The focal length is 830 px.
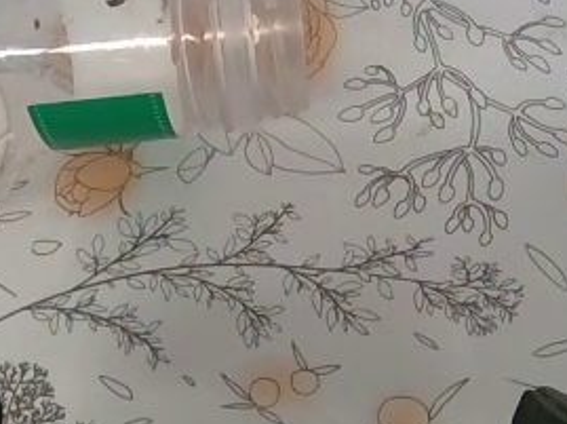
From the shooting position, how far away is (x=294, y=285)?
0.189 metres

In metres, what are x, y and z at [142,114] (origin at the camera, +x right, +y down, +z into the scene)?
(-0.028, -0.019, 0.166)

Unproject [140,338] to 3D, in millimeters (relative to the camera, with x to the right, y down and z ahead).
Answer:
(-33, 29, 185)

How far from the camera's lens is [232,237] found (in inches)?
7.64

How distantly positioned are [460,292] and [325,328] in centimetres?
3.1

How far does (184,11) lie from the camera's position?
16.0 centimetres

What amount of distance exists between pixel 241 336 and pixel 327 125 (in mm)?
56

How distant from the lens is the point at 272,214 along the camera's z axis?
196 millimetres

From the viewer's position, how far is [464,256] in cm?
18.9

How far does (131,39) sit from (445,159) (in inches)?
3.17

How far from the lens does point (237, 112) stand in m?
0.169

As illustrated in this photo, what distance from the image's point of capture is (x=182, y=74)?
0.531 ft

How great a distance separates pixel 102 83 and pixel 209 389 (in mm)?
69

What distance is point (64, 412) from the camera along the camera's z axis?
179 millimetres

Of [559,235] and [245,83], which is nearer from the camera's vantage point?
[245,83]

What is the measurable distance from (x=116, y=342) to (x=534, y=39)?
0.126m

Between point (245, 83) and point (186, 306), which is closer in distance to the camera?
point (245, 83)

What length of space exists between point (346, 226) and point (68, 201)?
0.067 meters

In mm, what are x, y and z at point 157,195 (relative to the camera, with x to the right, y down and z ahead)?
(-30, -4, 200)

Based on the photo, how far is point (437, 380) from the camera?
0.178 meters
